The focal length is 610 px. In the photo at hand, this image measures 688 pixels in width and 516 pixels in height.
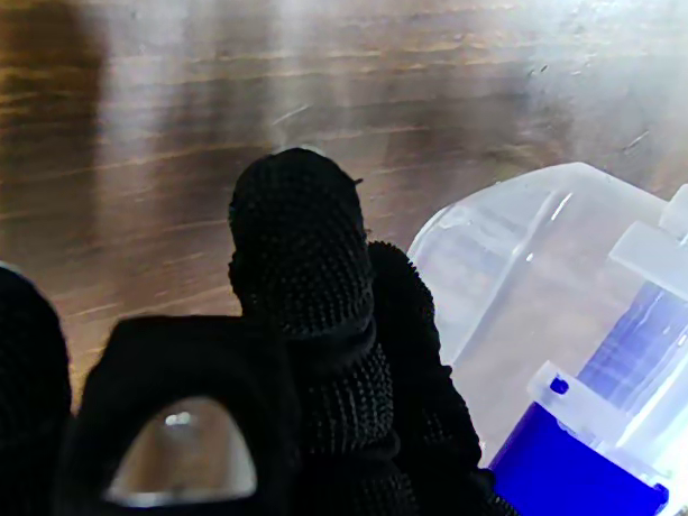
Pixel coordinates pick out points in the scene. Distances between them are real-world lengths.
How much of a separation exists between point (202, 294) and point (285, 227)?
0.095 metres

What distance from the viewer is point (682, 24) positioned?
0.731 feet

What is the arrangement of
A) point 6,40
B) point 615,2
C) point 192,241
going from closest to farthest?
point 6,40
point 192,241
point 615,2

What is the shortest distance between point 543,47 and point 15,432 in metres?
0.169

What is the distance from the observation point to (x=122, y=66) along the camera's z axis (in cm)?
10.9

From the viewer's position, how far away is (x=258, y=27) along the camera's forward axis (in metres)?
0.122

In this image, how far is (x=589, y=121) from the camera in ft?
0.734

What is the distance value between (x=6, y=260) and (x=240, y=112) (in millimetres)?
57

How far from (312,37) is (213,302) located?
0.071 meters

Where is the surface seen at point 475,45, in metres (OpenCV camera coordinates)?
(0.034, -0.055, 0.164)

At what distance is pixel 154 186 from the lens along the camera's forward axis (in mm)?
129

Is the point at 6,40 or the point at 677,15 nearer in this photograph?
the point at 6,40

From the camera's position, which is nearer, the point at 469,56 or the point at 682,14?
the point at 469,56

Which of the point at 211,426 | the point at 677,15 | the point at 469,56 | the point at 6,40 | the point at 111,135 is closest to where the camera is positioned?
the point at 211,426

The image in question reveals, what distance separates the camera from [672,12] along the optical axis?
0.214 metres

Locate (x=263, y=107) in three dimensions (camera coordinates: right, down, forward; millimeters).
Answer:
(-18, -33, 134)

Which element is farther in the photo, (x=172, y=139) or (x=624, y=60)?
(x=624, y=60)

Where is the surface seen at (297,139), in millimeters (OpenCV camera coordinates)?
(-11, -28, 146)

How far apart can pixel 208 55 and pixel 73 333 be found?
0.071 metres

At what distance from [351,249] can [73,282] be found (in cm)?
8.5

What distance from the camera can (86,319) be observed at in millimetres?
138

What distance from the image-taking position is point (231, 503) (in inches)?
2.02

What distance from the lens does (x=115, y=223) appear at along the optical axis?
5.04 inches
